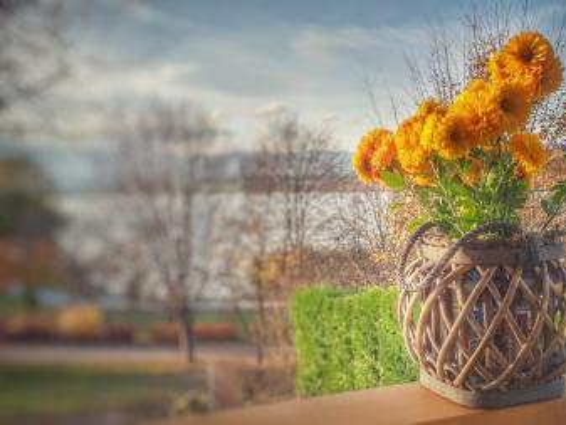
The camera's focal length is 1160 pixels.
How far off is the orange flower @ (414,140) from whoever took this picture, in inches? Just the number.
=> 49.8
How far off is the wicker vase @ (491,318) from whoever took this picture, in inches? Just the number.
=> 49.1
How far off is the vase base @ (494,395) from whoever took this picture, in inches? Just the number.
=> 50.5
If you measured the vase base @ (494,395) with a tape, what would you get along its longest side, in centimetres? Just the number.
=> 16.0
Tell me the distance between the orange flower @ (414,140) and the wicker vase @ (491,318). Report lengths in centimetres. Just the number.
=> 21.1
